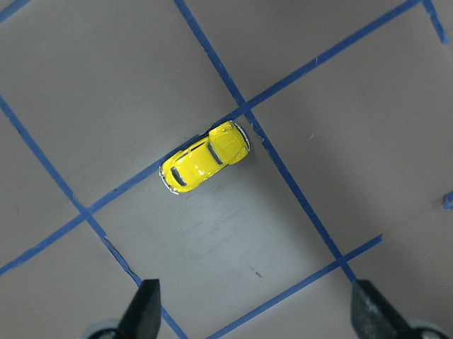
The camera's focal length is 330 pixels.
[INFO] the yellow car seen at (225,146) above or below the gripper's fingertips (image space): above
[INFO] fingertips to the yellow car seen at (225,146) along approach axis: 224 mm
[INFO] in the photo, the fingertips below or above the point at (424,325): above
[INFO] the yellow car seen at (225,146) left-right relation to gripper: left
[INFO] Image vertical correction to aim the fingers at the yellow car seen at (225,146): up
